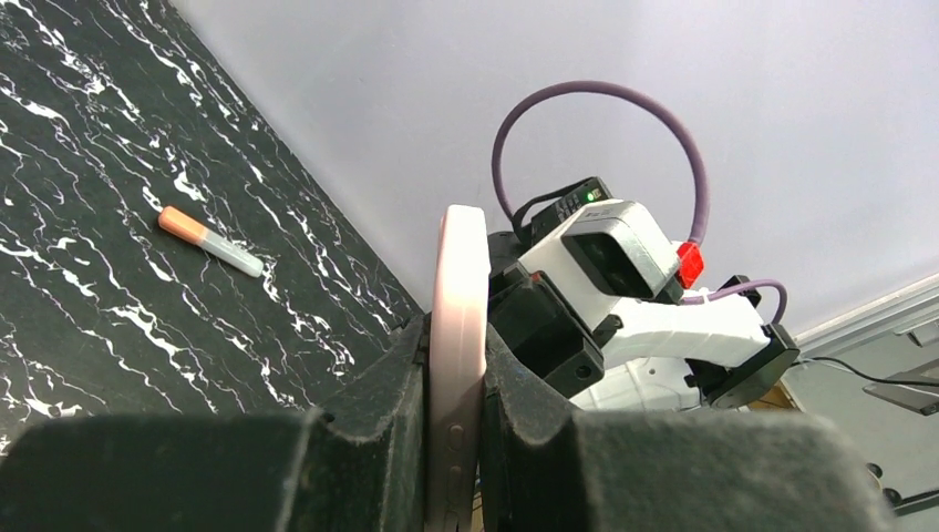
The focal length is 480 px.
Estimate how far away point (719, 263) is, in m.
0.728
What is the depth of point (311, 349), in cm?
56.5
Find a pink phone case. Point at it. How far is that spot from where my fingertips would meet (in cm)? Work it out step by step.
Where the fingertips would meet: pixel (453, 327), depth: about 14.9 cm
Pink phone case: pixel (461, 285), depth: about 10.7 cm
Forward = object depth - fingertip depth = 10.7 - 14.9 = -4.2 cm
Right of the fingertips: about 0.2 cm
Down from the fingertips: about -1.4 cm
Total distance = sqrt(forward^2 + right^2 + down^2) = sqrt((-4.2)^2 + 0.2^2 + (-1.4)^2) = 4.4 cm
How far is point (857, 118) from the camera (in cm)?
61.6
